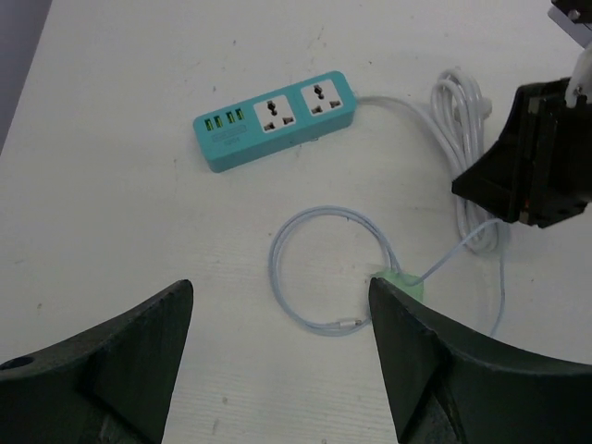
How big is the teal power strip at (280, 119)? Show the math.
Real size ~ 15.9 cm
Edge pixels: (200, 147), (352, 94)
Size in the image = sqrt((352 - 200)**2 + (147 - 94)**2) = 161 px
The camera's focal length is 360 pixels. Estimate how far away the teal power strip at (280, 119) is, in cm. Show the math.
Distance from the camera = focal length * real size / size in the image = 360 * 15.9 / 161 = 35.6 cm
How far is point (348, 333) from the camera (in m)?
0.329
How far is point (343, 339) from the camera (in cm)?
32.9
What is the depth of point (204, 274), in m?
0.340
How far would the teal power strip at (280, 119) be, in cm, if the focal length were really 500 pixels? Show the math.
Distance from the camera = focal length * real size / size in the image = 500 * 15.9 / 161 = 49.4 cm
